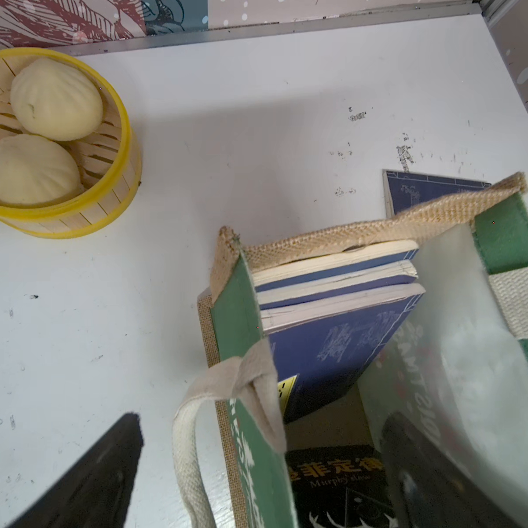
How far ahead, along the approach direction, is the navy blue paperback at (325, 350) from the gripper fingers?
=> about 4.5 inches
Along the approach direction, how far is the white handle strap at (243, 378) past the fingertips?
=> about 0.8 inches
Q: lateral offset of the white handle strap at (243, 378) from the end effector's fingertips.
=> 0.3 inches to the left
Q: lateral offset of the navy blue paperback at (325, 350) from the end effector's fingertips.
=> 2.0 inches to the right
